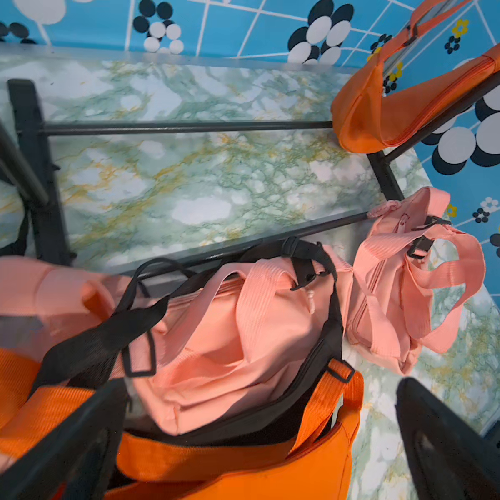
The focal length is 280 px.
Question: How far back from the lens is the bright orange fabric bag at (x=375, y=120)?
Answer: The camera is 426 mm from the bright orange fabric bag at (x=375, y=120).

Question: need to line the fingers up with the bright orange fabric bag at (x=375, y=120), which way, left or right?
Answer: For the bright orange fabric bag at (x=375, y=120), it's right.

Question: The bright orange fabric bag at (x=375, y=120) relative to the end effector axis, up/down, as seen from the wrist camera?
Answer: Estimate: 41 mm up.

